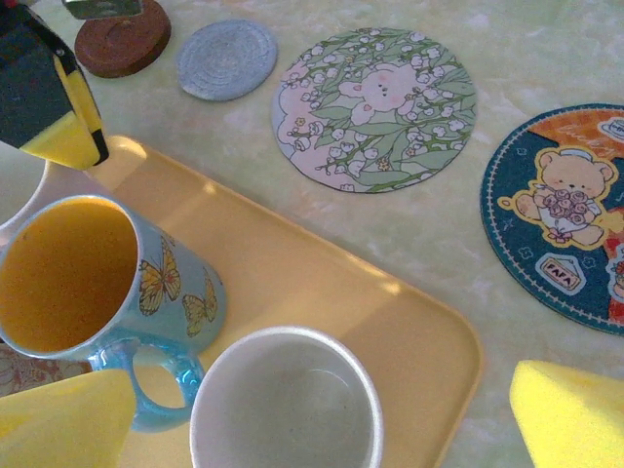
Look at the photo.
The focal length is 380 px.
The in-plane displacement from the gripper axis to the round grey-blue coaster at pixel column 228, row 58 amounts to 89mm to the left and 74mm up.
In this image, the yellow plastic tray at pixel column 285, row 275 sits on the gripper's left.
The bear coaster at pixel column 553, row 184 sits 271mm from the gripper's fingertips.
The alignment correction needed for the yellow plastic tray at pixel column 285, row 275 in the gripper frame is 24mm to the left and 77mm down.
